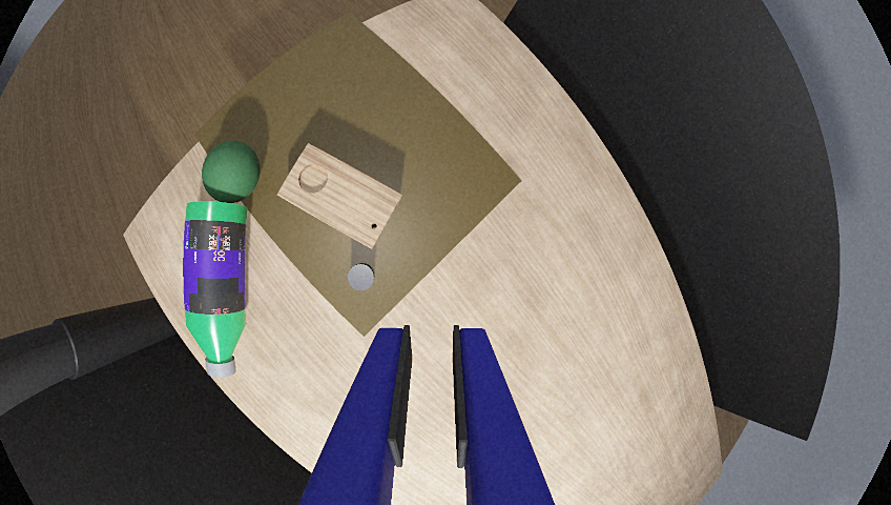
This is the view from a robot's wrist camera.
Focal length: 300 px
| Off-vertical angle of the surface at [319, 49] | 90° |
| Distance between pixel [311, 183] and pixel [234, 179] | 6.7 centimeters |
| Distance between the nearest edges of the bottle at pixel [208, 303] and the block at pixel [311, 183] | 3.4 centimeters |
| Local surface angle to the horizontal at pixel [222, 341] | 50° |
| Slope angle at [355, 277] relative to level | 0° |
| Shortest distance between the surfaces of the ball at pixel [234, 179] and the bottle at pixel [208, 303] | 0.3 centimeters |
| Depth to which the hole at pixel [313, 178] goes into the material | 0.5 centimeters |
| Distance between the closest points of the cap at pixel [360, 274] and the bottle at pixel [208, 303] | 9.7 centimeters |
